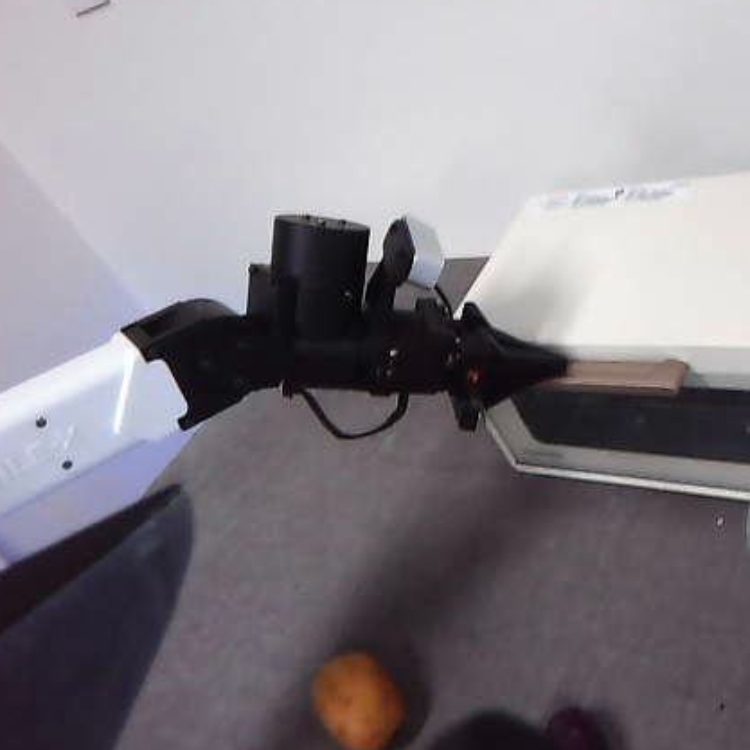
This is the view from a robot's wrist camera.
The distance from the gripper fingertips to the eggplant @ x=576, y=745 is what?
Options: 77 mm | 42 mm | 23 mm
=> 42 mm
